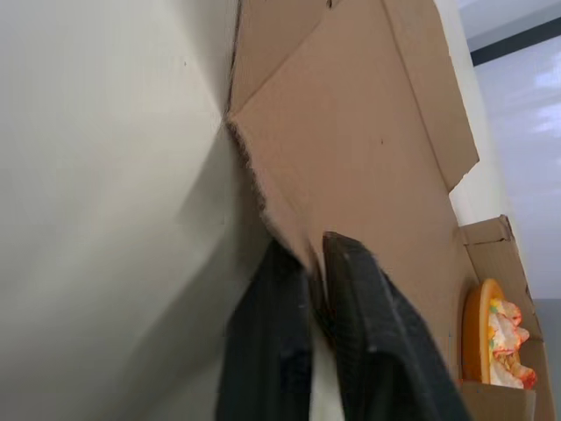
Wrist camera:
From the camera's viewpoint, the closer of the surface at (486, 302) and the surface at (165, 311) is the surface at (165, 311).
The depth of the surface at (351, 270) is 2.8 inches.
The camera is separated from the surface at (105, 205) by 2.6 inches.
In the real scene, the surface at (105, 205) and the surface at (483, 388) are separated by 8.6 inches, point to point.
In the comparison between the surface at (483, 388) and the surface at (161, 185), the closer to the camera is the surface at (161, 185).
The segment joining the surface at (486, 302) and the surface at (165, 311) has a length of 10.1 inches.
From the lens, the surface at (466, 391) is about 7.6 inches away.
